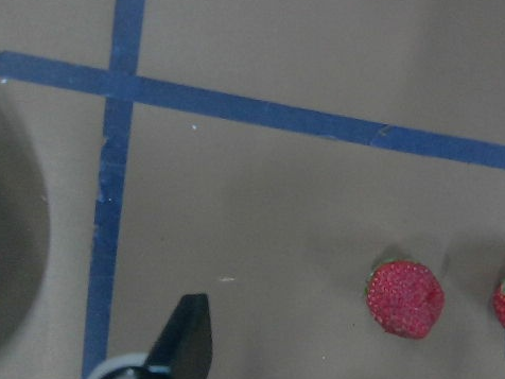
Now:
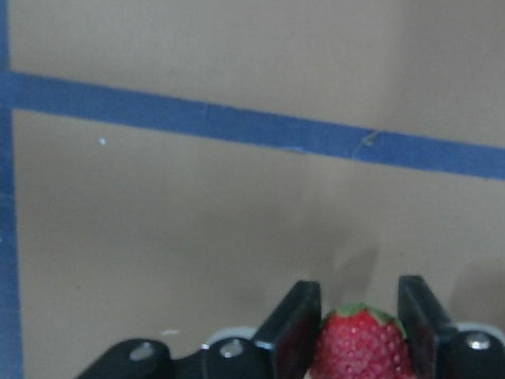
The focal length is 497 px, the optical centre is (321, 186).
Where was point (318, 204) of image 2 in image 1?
[345, 179]
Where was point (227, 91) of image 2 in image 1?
[284, 93]
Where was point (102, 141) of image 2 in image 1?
[193, 127]
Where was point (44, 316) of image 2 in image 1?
[134, 263]
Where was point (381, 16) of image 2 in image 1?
[393, 43]
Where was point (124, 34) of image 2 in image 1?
[217, 52]
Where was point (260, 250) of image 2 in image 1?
[300, 214]
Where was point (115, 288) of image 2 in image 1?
[190, 241]
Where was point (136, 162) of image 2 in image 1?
[215, 144]
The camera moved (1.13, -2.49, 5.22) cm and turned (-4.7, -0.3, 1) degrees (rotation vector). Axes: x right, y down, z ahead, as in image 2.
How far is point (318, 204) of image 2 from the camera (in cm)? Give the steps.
In image 1: (345, 179)
Lens distortion: small
Without the rotation = (345, 179) rotated by (4.7, 0.3, -1) degrees = (347, 138)
Shift in y = 138 - 204 = -66 px
Pixels from centre = 138 - 186 = -48 px
Depth = (focal length * move down - pixels from centre * move ahead) / shift = (497 * (-2.49) - (-48) * 5.22) / (-66) = (-1237.53 - (-250.56)) / (-66) = -986.97 / (-66) = 15.0 cm
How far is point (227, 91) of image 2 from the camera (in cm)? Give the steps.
In image 1: (284, 93)
Lens distortion: small
Without the rotation = (284, 93) rotated by (4.7, 0.3, -1) degrees = (284, 51)
Shift in x = 284 - 227 = 57 px
Pixels from centre = 284 - 321 = -37 px
Depth = (focal length * move right - pixels from centre * move ahead) / shift = (497 * 1.13 - (-37) * 5.22) / 57 = (561.61 - (-193.14)) / 57 = 754.75 / 57 = 13.2 cm
